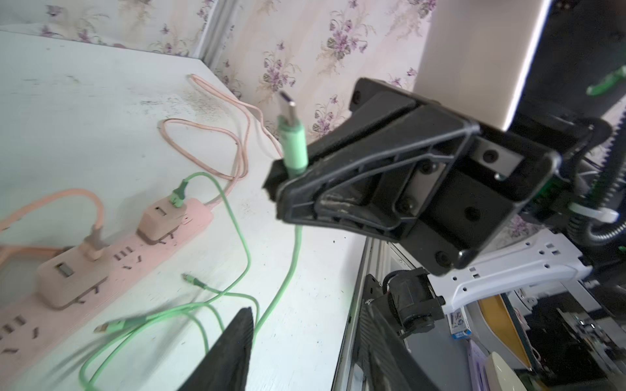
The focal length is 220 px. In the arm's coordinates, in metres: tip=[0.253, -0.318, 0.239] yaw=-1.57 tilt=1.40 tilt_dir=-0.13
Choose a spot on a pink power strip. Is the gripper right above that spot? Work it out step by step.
Pink power strip: at (131, 254)
Where the gripper would land: below the picture
Offset right in the picture: about -0.099 m
Offset up in the picture: about 0.107 m
Picture right, in the arm's axes = (cos(yaw), sin(yaw)) = (cos(-1.57), sin(-1.57)) = (0.001, -1.000)
Picture up, in the arm's axes = (-sin(yaw), cos(yaw)) = (1.000, 0.001)
Move = offset right * picture right + offset up * picture up = -0.099 * (0.001, -1.000) + 0.107 * (1.000, 0.001) = (0.107, 0.099) m
New position = tip + move = (0.253, -0.318) + (0.107, 0.099) = (0.360, -0.219) m
Distance to move = sqrt(0.107^2 + 0.099^2) = 0.146 m
Lined up (within 0.02 m)? 0.146 >= 0.02, so no
